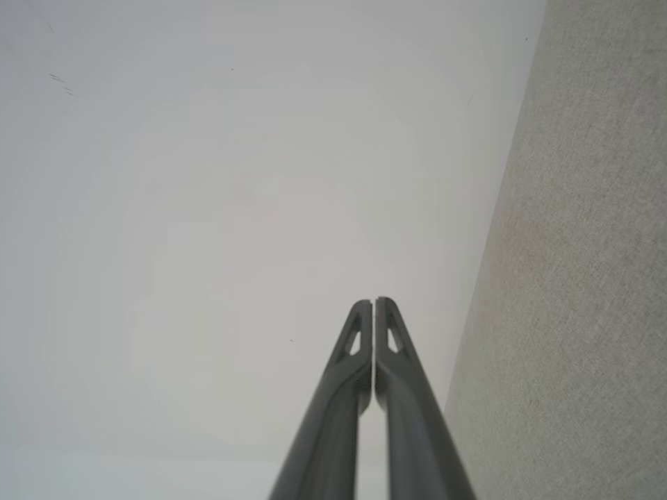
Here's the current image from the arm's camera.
Need depth of point (299, 286) from the camera. Measure in centimetres. Digits only. Answer: 62.2
Tell me if point (489, 166) is beyond 34 cm from the camera. Yes or no? Answer: Yes
I need to know which of point (602, 59) and point (159, 415) is farther from the camera. Answer: point (159, 415)
Report the point-to-point distance between point (159, 415) and point (489, 166). Measure in centimetres. Digits only. Answer: 84.8
From where this photo was taken, how far away is point (559, 417) in centimetres? Digits only. Answer: 22.1
please estimate depth for point (237, 209)
Measure in centimetres. Digits only. Answer: 57.5
Report the depth value at point (174, 480). Measure in centimetres. Digits only. Answer: 85.6
